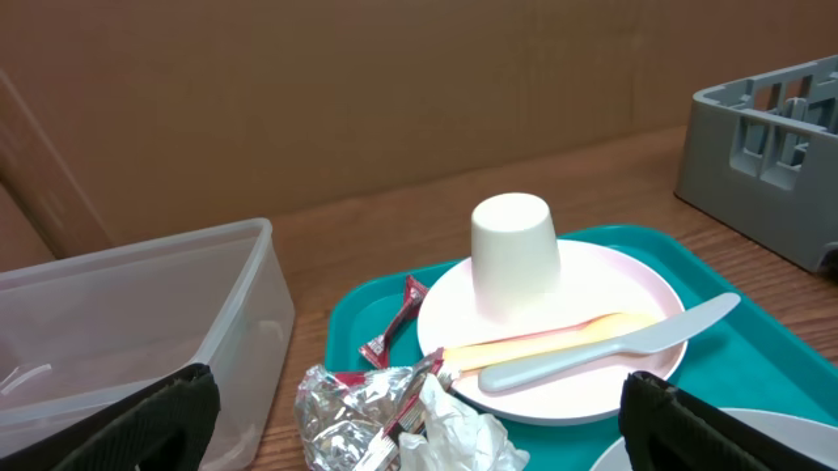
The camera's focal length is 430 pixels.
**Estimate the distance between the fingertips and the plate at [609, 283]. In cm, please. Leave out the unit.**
28.9

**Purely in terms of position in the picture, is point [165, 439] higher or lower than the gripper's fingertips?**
lower

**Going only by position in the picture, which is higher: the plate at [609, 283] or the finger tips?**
the plate at [609, 283]

